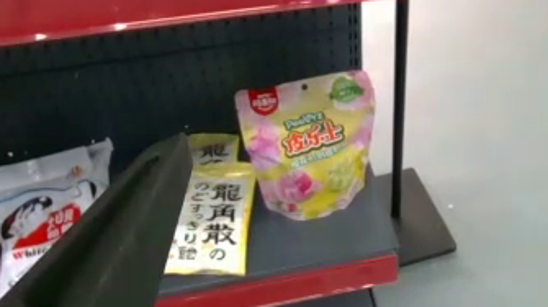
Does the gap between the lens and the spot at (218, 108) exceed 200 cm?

no

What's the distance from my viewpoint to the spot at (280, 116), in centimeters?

66.8 cm

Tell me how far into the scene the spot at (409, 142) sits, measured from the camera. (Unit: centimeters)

162.2 cm

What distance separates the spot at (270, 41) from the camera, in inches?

32.3 in

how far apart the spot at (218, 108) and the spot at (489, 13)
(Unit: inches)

62.3 in

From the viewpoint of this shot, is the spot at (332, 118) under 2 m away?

yes

